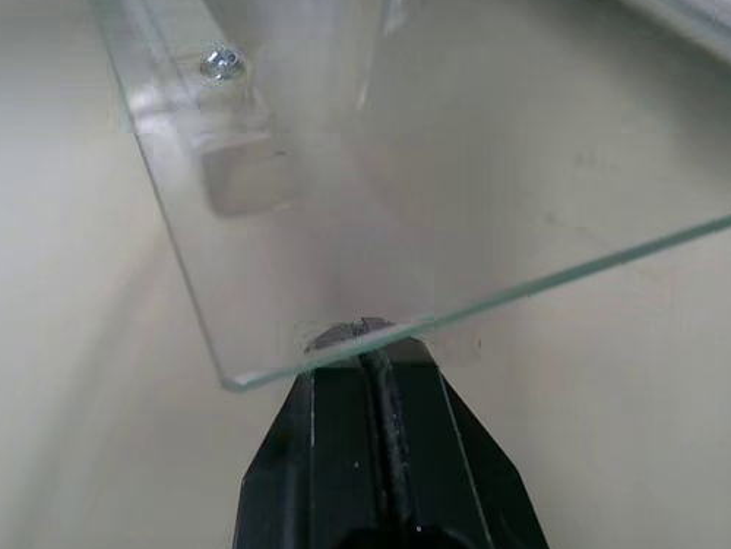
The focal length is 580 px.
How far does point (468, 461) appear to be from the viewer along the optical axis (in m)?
0.064

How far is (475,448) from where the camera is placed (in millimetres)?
66

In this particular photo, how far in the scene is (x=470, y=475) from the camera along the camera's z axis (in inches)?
2.45

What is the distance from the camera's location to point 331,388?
7.2 cm

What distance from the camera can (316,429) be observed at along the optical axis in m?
0.066
